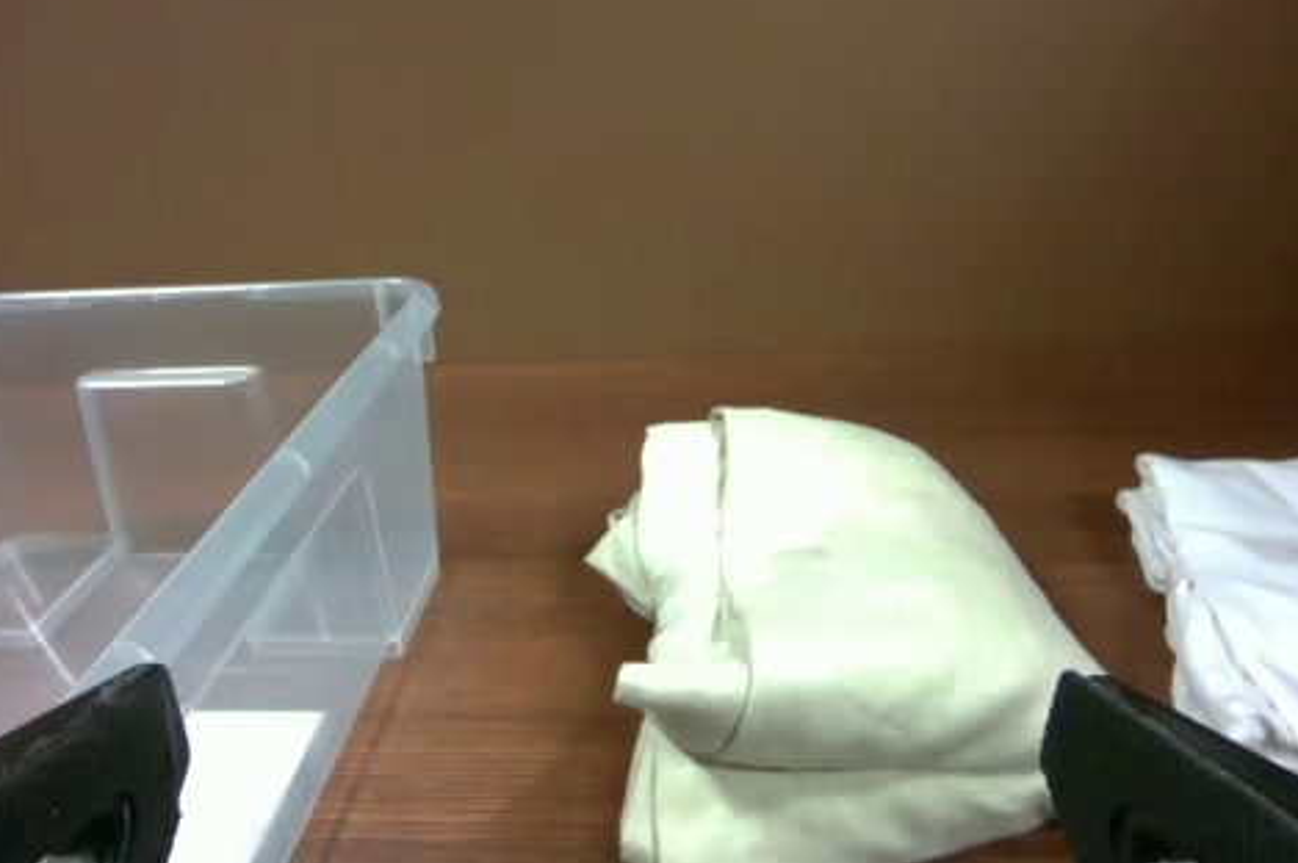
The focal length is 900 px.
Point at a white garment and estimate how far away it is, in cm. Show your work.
Location: (862, 645)
Opposite edges: (649, 659), (1053, 614)
Span in the image = sqrt((1053 - 649)^2 + (659 - 614)^2) = 406 px
True span ≈ 13.2 cm
Depth = focal length * true span / span in the image = 900 * 13.2 / 406 = 29.3 cm
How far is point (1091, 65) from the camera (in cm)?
53.6
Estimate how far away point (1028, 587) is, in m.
0.305
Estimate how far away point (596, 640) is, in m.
0.375
